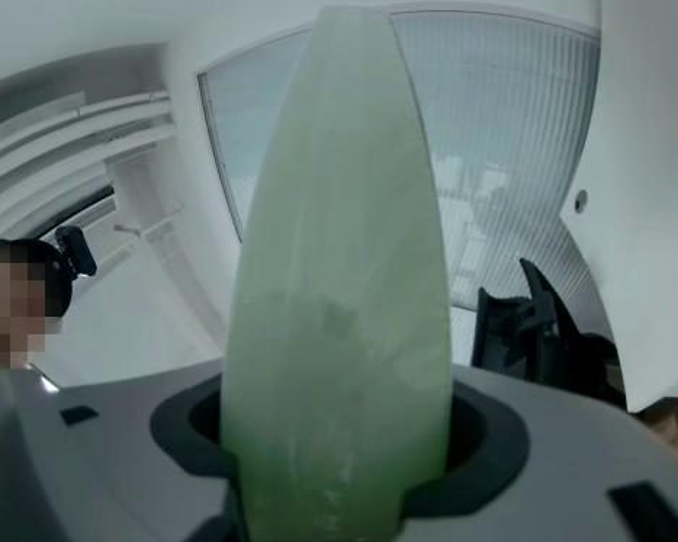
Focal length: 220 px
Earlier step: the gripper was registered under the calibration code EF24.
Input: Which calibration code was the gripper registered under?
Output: The gripper was registered under calibration code EF24.
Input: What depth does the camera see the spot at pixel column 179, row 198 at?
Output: 1548 mm
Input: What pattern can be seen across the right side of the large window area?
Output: It has a pattern of narrow, mostly vertical stripes.
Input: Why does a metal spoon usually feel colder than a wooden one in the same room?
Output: Metal conducts heat away from your hand faster than wood does.
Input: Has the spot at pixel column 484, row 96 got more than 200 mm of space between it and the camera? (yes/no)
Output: Yes
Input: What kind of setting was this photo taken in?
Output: Indoors, in a room
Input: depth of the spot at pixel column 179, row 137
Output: 1110 mm
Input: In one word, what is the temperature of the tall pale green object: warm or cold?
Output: Unknown
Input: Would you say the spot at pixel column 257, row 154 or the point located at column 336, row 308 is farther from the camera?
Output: The spot at pixel column 257, row 154
